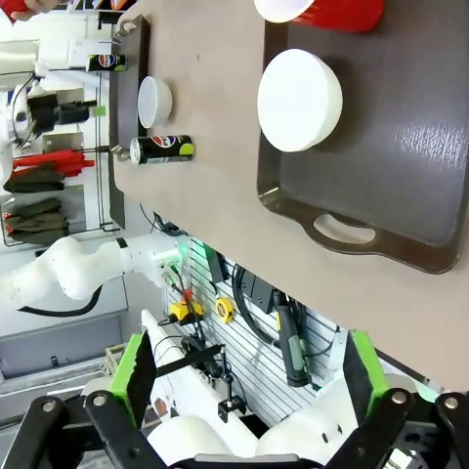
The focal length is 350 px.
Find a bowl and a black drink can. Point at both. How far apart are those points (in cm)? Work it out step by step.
Bowl: pixel (155, 95), depth: about 66.3 cm
Black drink can: pixel (168, 149), depth: about 62.9 cm
Gap in the image plane: about 13.2 cm
Depth gap = 66.3 - 62.9 = 3.4 cm
Distance = sqrt(gap in the image plane^2 + depth gap^2) = sqrt(13.2^2 + 3.4^2) = 13.6 cm
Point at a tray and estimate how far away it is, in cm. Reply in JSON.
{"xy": [392, 173], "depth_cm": 33.4}
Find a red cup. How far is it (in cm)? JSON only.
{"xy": [347, 15], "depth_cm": 27.3}
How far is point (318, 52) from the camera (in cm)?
37.6
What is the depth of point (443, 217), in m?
0.296
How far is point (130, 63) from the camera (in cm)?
89.0
